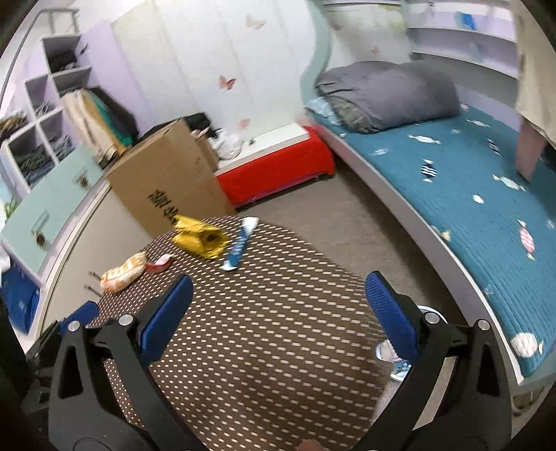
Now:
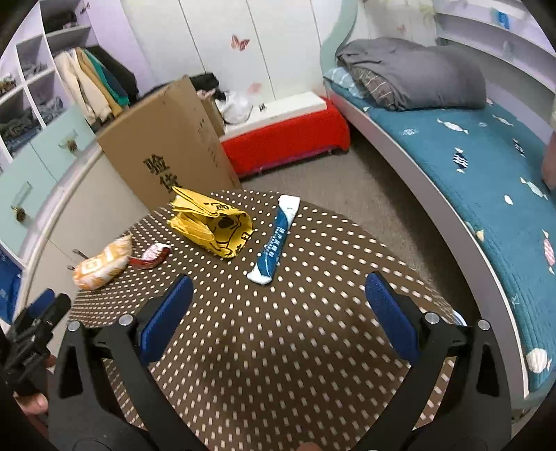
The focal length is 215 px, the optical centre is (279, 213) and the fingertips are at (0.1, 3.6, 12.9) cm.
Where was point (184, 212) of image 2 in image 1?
[184, 231]
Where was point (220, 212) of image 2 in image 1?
[205, 229]
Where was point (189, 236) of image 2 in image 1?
[188, 248]
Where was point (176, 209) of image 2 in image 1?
[178, 229]
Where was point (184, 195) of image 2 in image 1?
[183, 220]
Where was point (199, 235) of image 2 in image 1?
[195, 247]
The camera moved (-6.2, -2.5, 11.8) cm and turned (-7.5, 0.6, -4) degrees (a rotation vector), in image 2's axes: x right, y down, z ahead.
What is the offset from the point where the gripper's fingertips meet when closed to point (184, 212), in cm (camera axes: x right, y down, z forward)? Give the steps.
In image 1: (184, 231)
Lens distortion: small
Without the rotation = (184, 231) rotated by (7.5, -0.6, 4) degrees = (181, 196)
Disparity in y = 196 − 212 = -16 px
Pixels from centre = 196 − 213 = -17 px
Depth = (focal length × move down − pixels from centre × move ahead) ÷ disparity = (215 × (-2.5) − (-17) × 11.8) ÷ (-16) = (-537.5 − (-200.6)) ÷ (-16) = -336.9 ÷ (-16) = 21.1 cm
Right of the camera ≈ -10.1 cm
Down from the camera ≈ -0.1 cm
Offset = (right, down, depth) − fingertips = (-10.1, -0.1, 21.1) − (0.1, 3.6, 12.9) = (-10.2, -3.7, 8.2) cm
Between the fingers? no
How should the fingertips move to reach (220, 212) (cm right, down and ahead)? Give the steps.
In image 1: (205, 229)
Lens distortion: too large to triangulate
Depth ≈ 19.0 cm
Right of the camera ≈ -5.4 cm
Down from the camera ≈ -0.1 cm
Offset = (right, down, depth) − fingertips = (-5.4, -0.1, 19.0) − (0.1, 3.6, 12.9) = (-5.5, -3.7, 6.1) cm
Between the fingers? no
